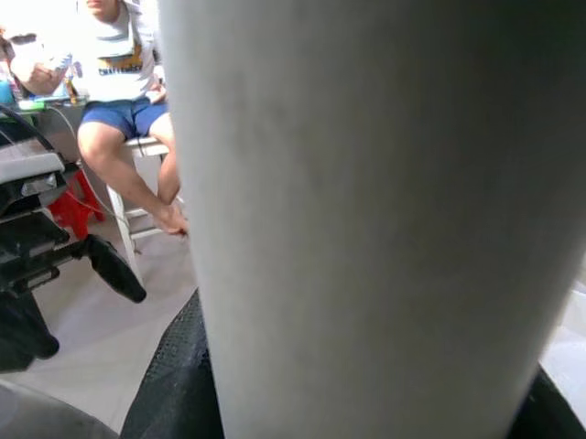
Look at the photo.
Query: distance camera point <317, 228>
Reply in plain English.
Result: Looking through the camera, point <317, 228> is about 4.8 centimeters away.
Query: distance camera point <179, 340>
Reply in plain English.
Result: The distance between the camera and point <179, 340> comes out to 6.6 centimeters.
Query: Does point <103, 158> sit beyond the 70 centimeters mark from the camera?
Result: yes
Query: How far off is point <554, 206> from whoever took this picture? Reply in plain English.
Result: The range from the camera to point <554, 206> is 4.7 centimeters.
